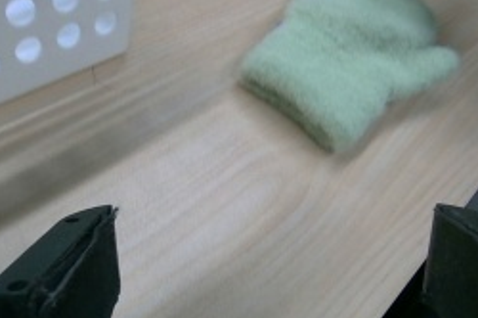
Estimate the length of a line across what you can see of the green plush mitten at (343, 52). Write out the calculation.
Actual span ≈ 6.7 cm
Endpoints: (289, 8), (397, 96)
Span in pixels = sqrt((397 - 289)^2 + (96 - 8)^2) = 139 px
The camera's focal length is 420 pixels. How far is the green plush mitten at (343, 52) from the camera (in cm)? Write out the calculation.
Distance = focal length * actual span / span in pixels = 420 * 6.7 / 139 = 20.2 cm
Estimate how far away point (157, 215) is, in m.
0.144
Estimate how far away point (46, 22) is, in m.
0.134
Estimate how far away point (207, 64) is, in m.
0.188
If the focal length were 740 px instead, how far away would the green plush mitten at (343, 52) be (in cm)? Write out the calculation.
Distance = focal length * actual span / span in pixels = 740 * 6.7 / 139 = 35.7 cm
